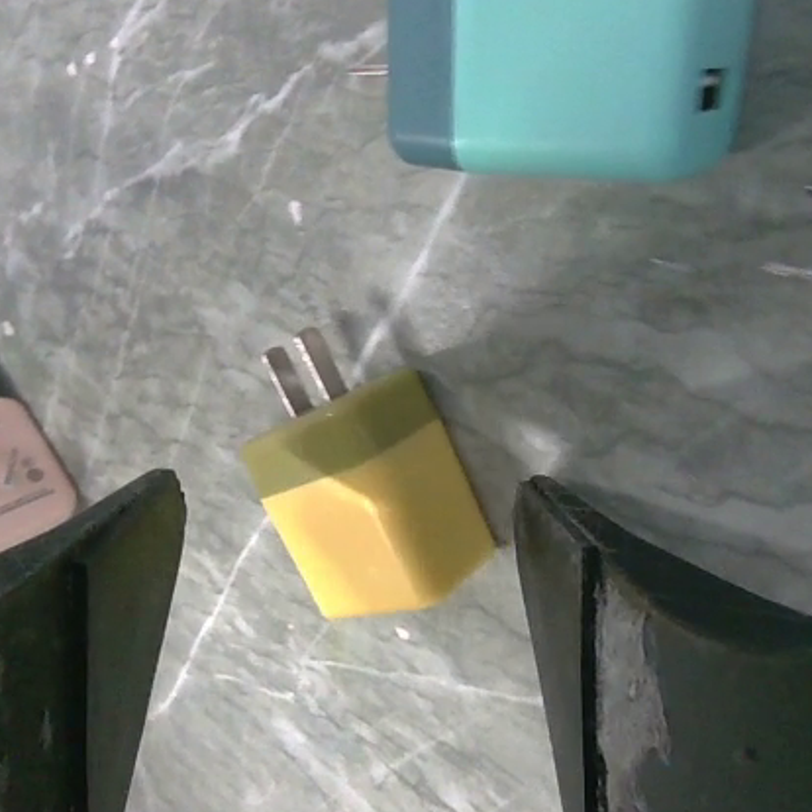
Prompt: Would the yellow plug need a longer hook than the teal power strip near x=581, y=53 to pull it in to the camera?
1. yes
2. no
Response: 1. yes

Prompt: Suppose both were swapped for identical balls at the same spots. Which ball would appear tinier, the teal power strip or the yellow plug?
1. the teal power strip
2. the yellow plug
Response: 2. the yellow plug

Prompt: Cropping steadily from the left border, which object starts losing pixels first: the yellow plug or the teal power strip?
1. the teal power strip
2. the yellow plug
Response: 2. the yellow plug

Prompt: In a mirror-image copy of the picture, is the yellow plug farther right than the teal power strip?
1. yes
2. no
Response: 1. yes

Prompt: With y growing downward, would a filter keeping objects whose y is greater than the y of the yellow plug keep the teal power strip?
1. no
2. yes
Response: 1. no

